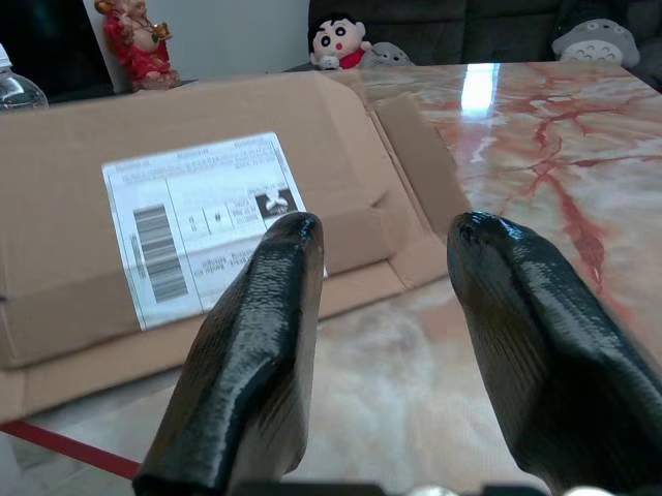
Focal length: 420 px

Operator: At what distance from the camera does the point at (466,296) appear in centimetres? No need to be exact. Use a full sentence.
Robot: The depth of the point at (466,296) is 9 centimetres.
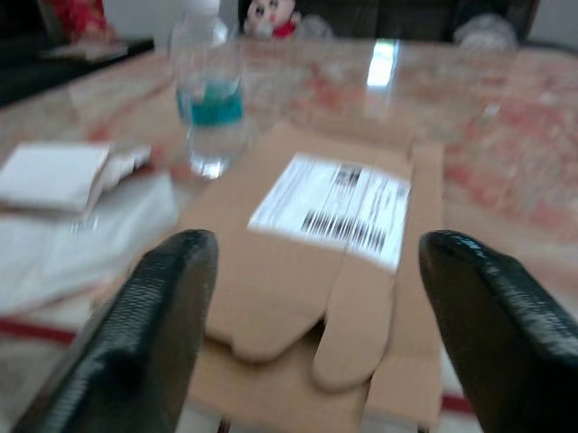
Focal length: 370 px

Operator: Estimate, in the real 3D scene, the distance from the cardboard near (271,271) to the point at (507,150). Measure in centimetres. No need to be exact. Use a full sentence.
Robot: A straight line from the cardboard near (271,271) to the point at (507,150) would be 33 centimetres long.
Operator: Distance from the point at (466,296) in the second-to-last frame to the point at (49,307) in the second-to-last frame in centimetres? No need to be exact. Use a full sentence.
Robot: The real-world distance between the point at (49,307) in the second-to-last frame and the point at (466,296) in the second-to-last frame is approximately 19 centimetres.
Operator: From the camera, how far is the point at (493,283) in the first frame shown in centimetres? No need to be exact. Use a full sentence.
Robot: The point at (493,283) in the first frame shown lies at roughly 7 centimetres from the camera.
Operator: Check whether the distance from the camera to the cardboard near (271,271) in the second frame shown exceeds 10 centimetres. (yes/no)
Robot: yes
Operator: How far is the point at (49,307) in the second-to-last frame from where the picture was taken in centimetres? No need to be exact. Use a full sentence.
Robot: The distance from the camera to the point at (49,307) in the second-to-last frame is 19 centimetres.
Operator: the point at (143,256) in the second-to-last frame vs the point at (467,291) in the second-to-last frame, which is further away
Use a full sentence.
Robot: Looking at the point at (143,256) in the second-to-last frame and the point at (467,291) in the second-to-last frame, the one further back is the point at (143,256) in the second-to-last frame.
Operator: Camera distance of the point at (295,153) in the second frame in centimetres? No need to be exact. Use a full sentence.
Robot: Measured from the camera, the point at (295,153) in the second frame is 34 centimetres away.
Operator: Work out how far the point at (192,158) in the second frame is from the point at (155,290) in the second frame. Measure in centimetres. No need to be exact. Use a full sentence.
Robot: The real-world distance between the point at (192,158) in the second frame and the point at (155,290) in the second frame is approximately 24 centimetres.
